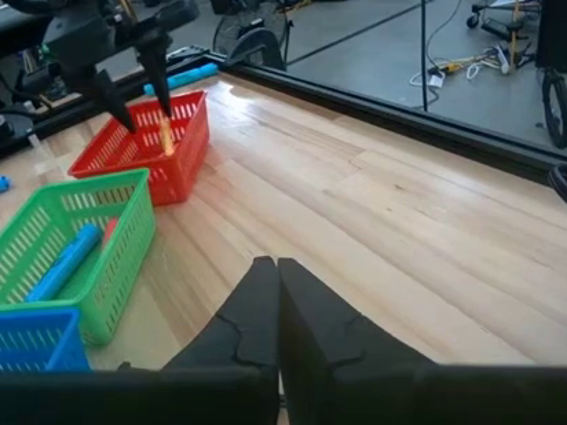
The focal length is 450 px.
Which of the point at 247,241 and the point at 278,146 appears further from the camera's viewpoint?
the point at 278,146

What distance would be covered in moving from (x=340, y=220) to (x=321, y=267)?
5.3cm

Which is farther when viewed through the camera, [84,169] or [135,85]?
[135,85]

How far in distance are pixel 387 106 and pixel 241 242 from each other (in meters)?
0.23

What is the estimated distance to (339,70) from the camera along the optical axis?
3.01m

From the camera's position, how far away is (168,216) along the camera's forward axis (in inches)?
16.02

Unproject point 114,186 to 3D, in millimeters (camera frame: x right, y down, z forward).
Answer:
(-148, -23, 377)

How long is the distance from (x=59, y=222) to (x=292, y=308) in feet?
1.23

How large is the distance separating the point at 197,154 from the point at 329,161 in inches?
5.28

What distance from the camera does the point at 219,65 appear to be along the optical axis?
71.5cm

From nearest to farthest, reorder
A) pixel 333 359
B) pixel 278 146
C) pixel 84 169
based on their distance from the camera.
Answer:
pixel 333 359 → pixel 84 169 → pixel 278 146

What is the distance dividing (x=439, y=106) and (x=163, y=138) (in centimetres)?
206.7

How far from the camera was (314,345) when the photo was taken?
7.1 cm

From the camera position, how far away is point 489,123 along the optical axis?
2.08 meters

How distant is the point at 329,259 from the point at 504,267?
10.9cm

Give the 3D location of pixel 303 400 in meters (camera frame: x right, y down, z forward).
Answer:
(0.003, 0.033, 0.079)

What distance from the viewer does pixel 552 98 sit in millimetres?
1945

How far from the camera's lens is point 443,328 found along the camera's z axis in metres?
0.27

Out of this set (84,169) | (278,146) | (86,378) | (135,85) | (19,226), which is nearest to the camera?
(86,378)

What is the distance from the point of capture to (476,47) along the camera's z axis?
2799 mm

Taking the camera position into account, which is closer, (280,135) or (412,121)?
(412,121)

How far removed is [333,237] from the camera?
343 mm

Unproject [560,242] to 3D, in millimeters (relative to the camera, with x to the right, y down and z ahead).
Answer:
(174, 19, 301)
